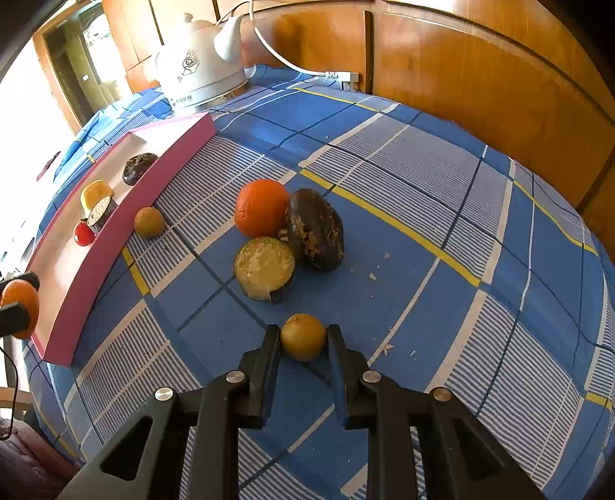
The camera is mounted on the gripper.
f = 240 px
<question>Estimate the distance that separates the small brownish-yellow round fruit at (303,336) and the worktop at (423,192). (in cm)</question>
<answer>15.0 cm</answer>
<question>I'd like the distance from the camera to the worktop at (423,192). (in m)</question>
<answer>0.168 m</answer>
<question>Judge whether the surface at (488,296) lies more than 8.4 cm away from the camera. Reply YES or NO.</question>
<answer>YES</answer>
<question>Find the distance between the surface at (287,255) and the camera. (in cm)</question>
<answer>12.7 cm</answer>
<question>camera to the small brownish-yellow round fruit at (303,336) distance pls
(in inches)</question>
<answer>4.2 in</answer>
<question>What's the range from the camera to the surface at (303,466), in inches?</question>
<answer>3.5 in</answer>
